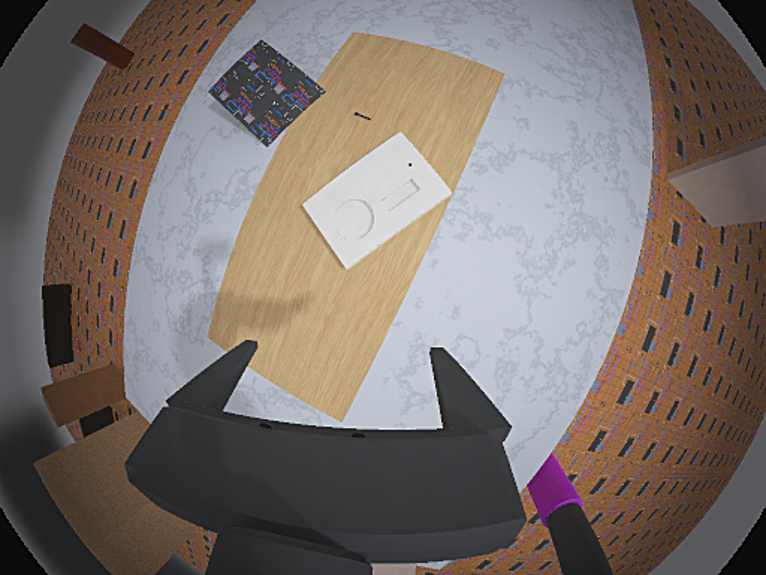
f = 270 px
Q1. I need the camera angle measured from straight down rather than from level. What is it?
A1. 9 degrees.

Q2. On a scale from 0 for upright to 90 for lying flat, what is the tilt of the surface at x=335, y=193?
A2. 89 degrees.

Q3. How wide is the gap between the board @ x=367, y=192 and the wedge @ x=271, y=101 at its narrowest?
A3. 13 centimetres.

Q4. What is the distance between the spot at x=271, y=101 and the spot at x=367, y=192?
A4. 24 centimetres.

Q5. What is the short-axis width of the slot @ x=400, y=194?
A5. 2 centimetres.

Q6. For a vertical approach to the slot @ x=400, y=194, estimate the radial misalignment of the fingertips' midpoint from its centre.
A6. 14 centimetres.

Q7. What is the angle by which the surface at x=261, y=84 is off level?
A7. 20 degrees.

